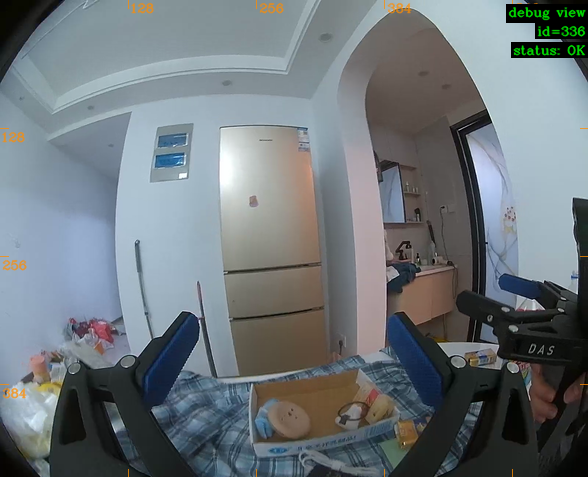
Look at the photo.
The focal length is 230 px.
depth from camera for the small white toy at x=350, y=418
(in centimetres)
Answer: 29.6 cm
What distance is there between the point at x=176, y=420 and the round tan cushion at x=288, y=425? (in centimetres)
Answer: 20.9 cm
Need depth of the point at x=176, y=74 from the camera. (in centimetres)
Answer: 121.7 cm
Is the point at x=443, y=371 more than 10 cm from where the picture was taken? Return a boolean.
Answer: False
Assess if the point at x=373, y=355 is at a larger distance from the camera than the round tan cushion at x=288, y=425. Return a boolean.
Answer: True
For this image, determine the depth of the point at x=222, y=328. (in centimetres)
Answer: 156.8 cm
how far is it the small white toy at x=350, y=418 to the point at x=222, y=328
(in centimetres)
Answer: 145.6 cm
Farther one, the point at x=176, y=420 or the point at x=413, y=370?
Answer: The point at x=176, y=420
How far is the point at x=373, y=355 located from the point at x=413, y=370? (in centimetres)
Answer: 59.7 cm
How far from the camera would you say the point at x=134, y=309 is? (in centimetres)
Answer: 139.3 cm
